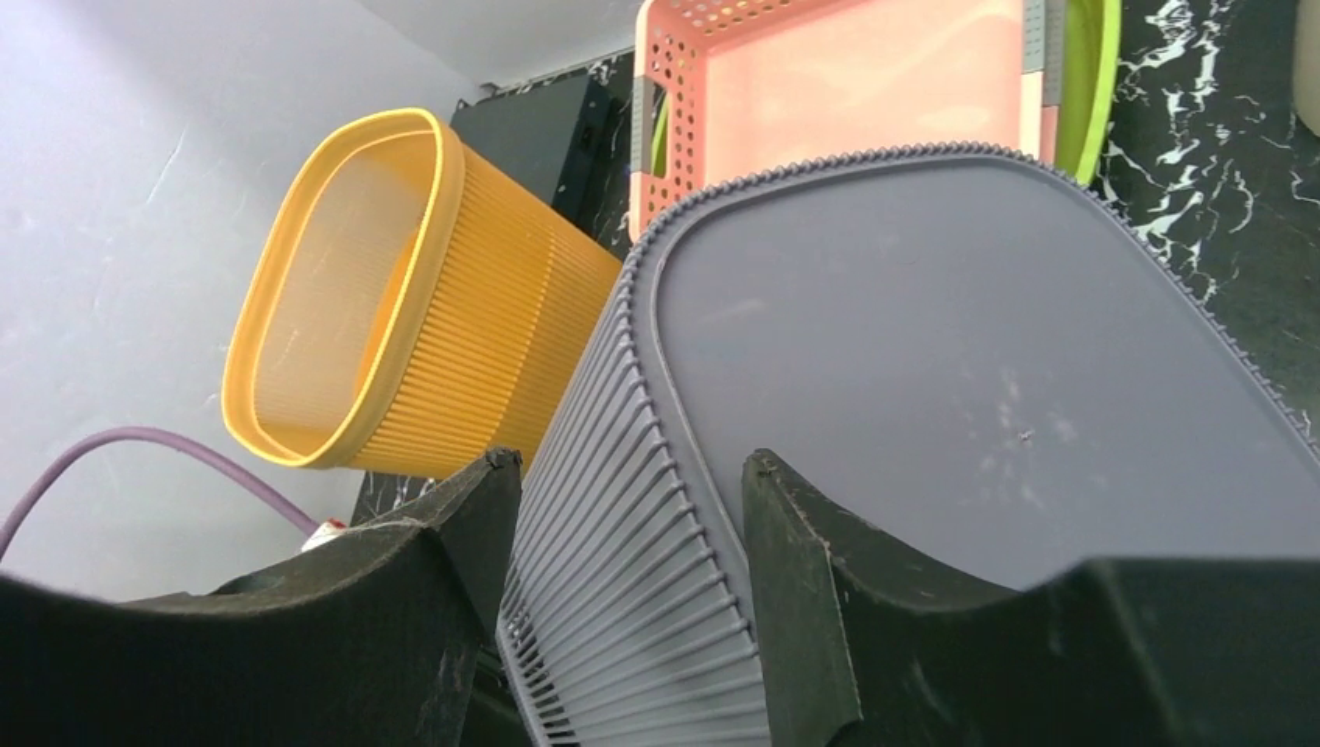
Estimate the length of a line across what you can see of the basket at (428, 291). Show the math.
Physical size: about 20.8 cm
Edges: (345, 464), (485, 162)
Size in the image = sqrt((485 - 345)^2 + (464 - 162)^2) = 333 px
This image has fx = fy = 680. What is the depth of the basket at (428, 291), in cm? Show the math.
Depth = focal length * physical size / size in the image = 680 * 20.8 / 333 = 42.5 cm
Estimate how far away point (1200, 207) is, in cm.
41.5
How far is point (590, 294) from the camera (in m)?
0.51
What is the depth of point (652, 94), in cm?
55.4
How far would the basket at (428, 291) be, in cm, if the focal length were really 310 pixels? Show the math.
Depth = focal length * physical size / size in the image = 310 * 20.8 / 333 = 19.4 cm
